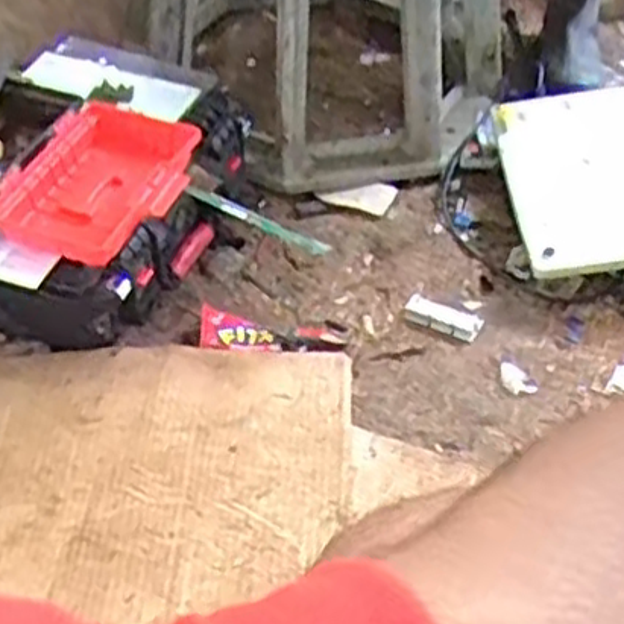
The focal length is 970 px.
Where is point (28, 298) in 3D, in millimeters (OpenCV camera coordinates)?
(-272, -11, 973)

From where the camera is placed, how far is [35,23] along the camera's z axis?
127.1 centimetres

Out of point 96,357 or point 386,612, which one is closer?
point 386,612

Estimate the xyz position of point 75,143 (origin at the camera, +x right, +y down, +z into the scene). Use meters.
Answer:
(-0.233, -0.164, 1.018)

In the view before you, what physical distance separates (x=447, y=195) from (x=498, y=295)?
0.597 feet

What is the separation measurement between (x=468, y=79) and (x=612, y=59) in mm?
223

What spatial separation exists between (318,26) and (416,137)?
31.4 cm

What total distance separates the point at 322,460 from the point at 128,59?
55.8cm

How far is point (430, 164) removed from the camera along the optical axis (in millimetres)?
1220

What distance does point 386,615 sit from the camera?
12.9cm

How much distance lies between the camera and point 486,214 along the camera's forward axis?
1.190m

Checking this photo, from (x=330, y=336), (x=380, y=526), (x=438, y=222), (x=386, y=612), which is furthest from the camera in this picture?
(x=438, y=222)

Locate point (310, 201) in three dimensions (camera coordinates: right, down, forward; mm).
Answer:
(0, -132, 1206)

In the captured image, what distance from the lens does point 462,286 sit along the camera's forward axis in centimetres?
110.9

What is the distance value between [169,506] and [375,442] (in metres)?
0.199

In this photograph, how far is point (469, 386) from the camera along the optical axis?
39.39 inches

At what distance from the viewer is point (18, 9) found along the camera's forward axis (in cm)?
125.7

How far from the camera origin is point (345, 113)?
51.90 inches

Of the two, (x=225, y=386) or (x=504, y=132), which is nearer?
(x=225, y=386)

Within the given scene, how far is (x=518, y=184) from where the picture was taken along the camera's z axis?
1.203 meters

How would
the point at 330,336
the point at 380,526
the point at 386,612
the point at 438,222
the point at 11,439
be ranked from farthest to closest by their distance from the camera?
the point at 438,222
the point at 330,336
the point at 11,439
the point at 380,526
the point at 386,612

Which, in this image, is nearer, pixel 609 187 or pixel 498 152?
pixel 609 187

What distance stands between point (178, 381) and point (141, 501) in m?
0.148
